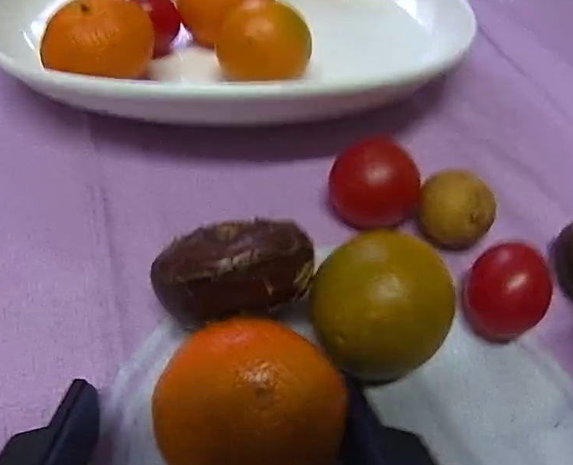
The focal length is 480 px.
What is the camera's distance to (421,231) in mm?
162

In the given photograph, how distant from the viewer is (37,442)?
0.253 feet

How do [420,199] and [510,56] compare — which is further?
[510,56]

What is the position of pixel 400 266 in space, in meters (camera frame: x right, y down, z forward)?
(0.028, 0.008, 0.112)

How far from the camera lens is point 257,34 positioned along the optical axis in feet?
0.545

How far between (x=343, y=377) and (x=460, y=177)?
0.080 m

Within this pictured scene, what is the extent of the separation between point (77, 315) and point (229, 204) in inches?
2.44

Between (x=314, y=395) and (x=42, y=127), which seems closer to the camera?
(x=314, y=395)

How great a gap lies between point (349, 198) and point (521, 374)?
7.9 cm

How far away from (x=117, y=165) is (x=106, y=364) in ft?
0.255

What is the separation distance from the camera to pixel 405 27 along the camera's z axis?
24.4 centimetres

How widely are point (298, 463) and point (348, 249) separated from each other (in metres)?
0.053

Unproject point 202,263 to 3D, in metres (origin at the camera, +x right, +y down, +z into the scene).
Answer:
(-0.019, 0.007, 0.110)

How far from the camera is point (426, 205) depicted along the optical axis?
0.493 ft

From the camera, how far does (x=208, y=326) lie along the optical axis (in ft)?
0.368

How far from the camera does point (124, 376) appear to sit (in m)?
0.119

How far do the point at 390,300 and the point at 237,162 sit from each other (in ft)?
0.286

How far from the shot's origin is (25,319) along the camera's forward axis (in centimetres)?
12.5

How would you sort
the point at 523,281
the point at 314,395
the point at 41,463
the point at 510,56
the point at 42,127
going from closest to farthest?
the point at 41,463 → the point at 314,395 → the point at 523,281 → the point at 42,127 → the point at 510,56

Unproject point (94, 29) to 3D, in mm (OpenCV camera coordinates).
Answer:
(-66, -75, 151)

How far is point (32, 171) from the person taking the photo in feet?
0.528

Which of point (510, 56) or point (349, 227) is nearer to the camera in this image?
point (349, 227)

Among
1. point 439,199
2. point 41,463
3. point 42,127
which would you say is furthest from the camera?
point 42,127
